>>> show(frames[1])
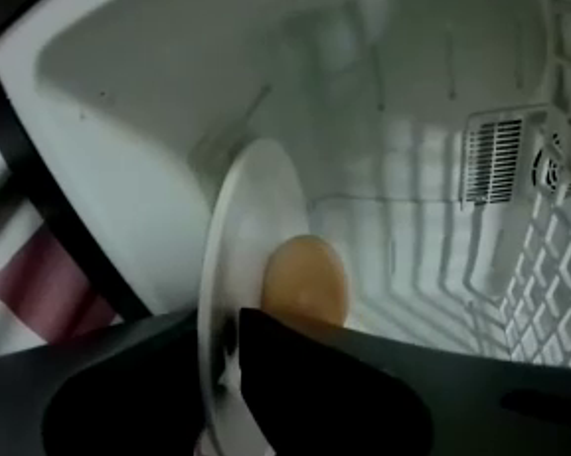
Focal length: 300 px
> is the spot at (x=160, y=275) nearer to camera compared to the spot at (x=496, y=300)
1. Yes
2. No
1
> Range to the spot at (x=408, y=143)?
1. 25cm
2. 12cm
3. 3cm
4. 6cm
1
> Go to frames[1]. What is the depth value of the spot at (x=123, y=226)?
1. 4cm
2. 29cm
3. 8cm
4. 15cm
3
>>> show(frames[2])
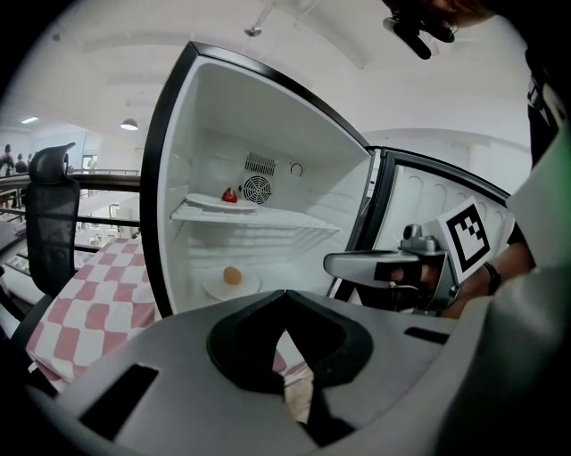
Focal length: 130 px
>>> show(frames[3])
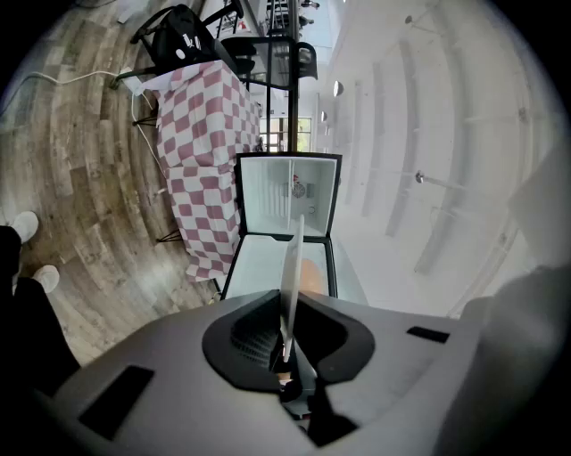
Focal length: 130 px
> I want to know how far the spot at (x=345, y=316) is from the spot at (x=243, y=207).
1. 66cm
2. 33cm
1
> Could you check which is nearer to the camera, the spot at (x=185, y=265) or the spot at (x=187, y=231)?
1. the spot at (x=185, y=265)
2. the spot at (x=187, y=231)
2
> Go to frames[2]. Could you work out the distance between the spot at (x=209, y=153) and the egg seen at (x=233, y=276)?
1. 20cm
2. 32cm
2
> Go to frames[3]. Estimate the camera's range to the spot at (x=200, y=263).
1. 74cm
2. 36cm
1
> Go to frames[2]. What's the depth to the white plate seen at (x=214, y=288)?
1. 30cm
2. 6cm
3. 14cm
1
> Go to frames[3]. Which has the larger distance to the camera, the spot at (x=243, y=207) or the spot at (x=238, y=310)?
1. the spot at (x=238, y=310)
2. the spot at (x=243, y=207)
2
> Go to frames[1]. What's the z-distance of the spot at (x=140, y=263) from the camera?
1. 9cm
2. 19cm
1
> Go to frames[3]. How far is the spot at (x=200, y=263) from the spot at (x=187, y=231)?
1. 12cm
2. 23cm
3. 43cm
2
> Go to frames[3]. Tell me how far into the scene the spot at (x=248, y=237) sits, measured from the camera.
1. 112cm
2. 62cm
2
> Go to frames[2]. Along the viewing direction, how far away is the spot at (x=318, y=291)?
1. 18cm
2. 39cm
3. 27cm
2
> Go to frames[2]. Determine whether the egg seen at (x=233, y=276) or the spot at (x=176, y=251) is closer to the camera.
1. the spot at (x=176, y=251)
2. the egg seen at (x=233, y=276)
1
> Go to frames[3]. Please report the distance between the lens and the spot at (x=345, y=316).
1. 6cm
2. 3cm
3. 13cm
1
